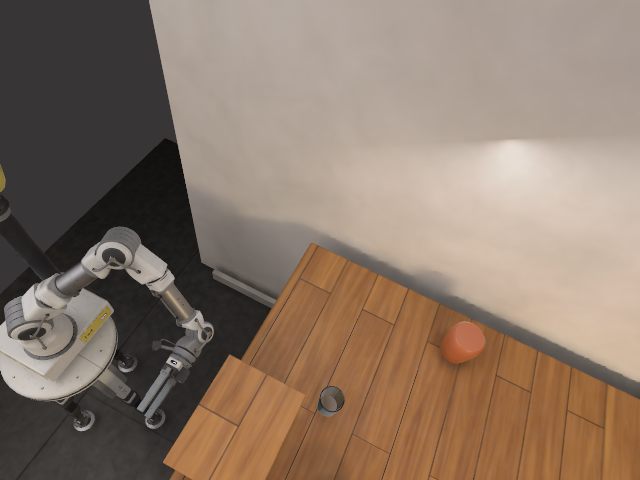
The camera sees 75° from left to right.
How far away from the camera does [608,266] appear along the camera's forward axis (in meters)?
1.235

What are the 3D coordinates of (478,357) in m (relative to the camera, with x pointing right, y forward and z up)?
(0.571, 1.495, -0.423)

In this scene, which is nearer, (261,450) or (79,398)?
(261,450)

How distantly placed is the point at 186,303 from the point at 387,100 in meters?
0.794

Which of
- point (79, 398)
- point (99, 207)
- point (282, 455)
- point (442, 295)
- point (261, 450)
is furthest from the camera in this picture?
point (99, 207)

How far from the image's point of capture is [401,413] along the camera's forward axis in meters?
1.352

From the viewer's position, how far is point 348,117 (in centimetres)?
124.3

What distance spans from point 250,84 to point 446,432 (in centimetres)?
127.8

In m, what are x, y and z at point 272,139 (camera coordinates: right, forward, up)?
(-0.167, 1.458, 0.353)

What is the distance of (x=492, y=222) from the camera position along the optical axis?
51.31 inches

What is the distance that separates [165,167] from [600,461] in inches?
111.28

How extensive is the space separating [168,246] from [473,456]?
6.632 feet

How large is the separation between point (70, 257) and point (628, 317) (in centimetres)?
272.2

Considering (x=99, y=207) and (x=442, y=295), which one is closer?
(x=442, y=295)

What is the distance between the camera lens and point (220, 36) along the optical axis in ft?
4.021

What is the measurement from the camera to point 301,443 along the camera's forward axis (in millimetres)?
1264

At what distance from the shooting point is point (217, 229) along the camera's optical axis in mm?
2143

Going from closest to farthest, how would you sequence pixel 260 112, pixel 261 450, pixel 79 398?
1. pixel 261 450
2. pixel 260 112
3. pixel 79 398

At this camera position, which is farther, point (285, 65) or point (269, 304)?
point (269, 304)

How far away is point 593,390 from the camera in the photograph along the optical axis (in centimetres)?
148.7

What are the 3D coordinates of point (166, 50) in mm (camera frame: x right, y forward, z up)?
(-504, 1362, 622)

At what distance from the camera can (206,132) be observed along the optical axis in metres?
1.589

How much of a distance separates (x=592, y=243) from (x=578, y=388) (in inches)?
23.98
